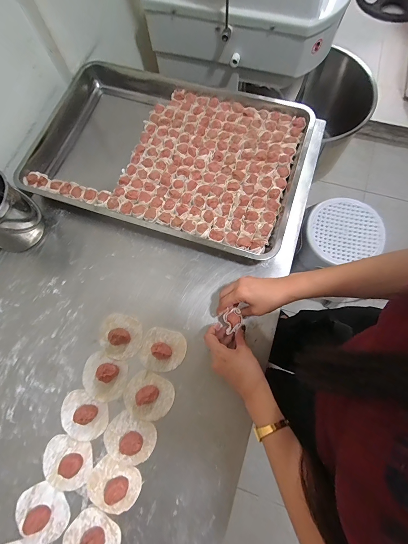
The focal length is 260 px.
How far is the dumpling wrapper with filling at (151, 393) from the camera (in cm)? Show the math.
Opposite edges: (122, 396), (175, 396)
Actual span ≈ 9.2 cm
Span in the image = 175 - 122 = 53 px
Depth = focal length * actual span / span in the image = 260 * 9.2 / 53 = 45.1 cm
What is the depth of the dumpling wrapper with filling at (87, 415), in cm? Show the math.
Opposite edges: (82, 389), (82, 441)
Actual span ≈ 9.2 cm
Span in the image = 441 - 389 = 52 px
Depth = focal length * actual span / span in the image = 260 * 9.2 / 52 = 46.0 cm
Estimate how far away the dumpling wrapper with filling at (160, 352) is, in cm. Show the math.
Opposite edges: (140, 350), (186, 350)
Actual span ≈ 8.6 cm
Span in the image = 186 - 140 = 46 px
Depth = focal length * actual span / span in the image = 260 * 8.6 / 46 = 48.6 cm
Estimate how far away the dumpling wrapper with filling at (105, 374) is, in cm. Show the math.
Opposite edges: (112, 359), (95, 399)
Actual span ≈ 7.9 cm
Span in the image = sqrt((112 - 95)^2 + (399 - 359)^2) = 43 px
Depth = focal length * actual span / span in the image = 260 * 7.9 / 43 = 47.8 cm
